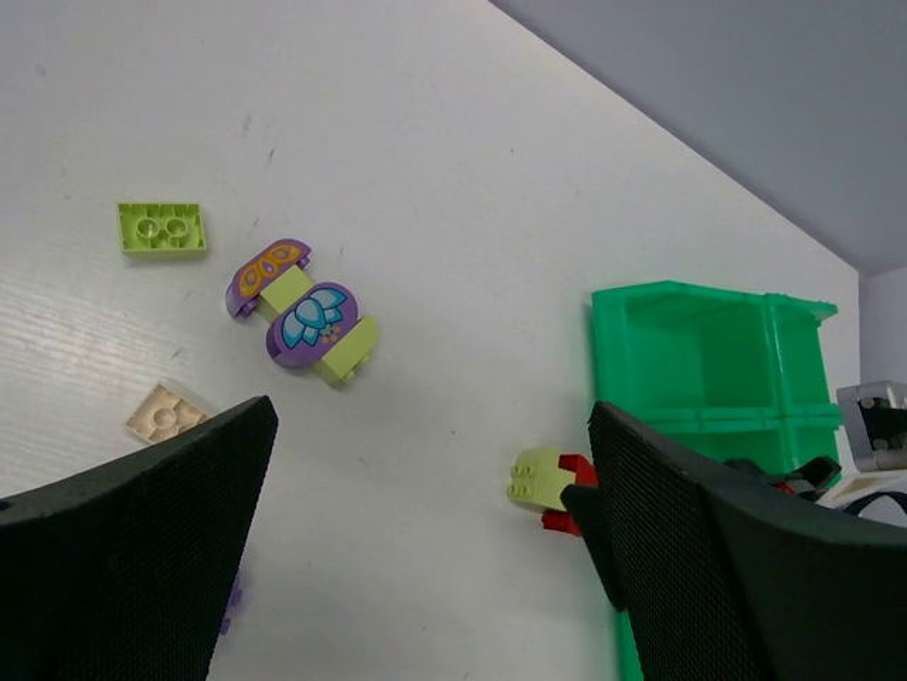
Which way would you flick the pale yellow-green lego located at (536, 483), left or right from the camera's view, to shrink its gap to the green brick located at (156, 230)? left
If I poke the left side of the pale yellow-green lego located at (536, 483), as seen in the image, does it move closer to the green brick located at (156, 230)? no
